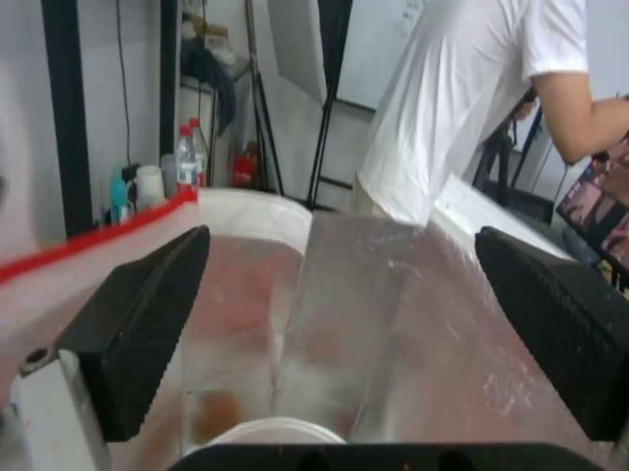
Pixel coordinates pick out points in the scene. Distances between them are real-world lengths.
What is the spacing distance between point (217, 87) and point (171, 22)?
437 millimetres

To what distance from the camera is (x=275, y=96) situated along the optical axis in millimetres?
2415

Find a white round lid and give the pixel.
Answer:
(275, 428)

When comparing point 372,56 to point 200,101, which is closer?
point 200,101

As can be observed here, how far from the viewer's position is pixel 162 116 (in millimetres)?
1128

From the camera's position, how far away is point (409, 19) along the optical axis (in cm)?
216.7

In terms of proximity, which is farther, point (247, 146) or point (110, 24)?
point (247, 146)

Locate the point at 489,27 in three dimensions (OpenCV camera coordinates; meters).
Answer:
(0.428, -0.385, 0.771)

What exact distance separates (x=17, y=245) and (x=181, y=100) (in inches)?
33.32

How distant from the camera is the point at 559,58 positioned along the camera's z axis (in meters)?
0.705

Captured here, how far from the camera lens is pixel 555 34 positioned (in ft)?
2.314

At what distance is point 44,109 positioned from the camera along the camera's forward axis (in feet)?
2.317

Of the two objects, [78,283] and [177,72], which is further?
[177,72]

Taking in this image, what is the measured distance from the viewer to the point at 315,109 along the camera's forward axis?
8.002 feet

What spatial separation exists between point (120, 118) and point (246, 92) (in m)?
1.409

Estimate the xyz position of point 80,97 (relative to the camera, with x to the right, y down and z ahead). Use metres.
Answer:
(-0.482, -0.216, 0.655)

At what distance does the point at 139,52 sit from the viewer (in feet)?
3.160

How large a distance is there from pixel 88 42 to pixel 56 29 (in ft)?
0.628
